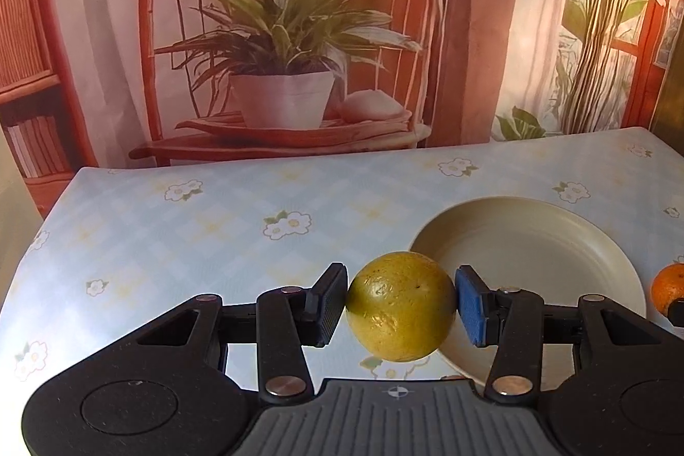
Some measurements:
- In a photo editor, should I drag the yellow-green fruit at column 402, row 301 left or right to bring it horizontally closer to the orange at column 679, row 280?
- right
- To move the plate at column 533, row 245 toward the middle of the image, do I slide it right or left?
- left
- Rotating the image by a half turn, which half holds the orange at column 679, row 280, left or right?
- left
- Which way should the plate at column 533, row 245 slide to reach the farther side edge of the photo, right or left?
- left
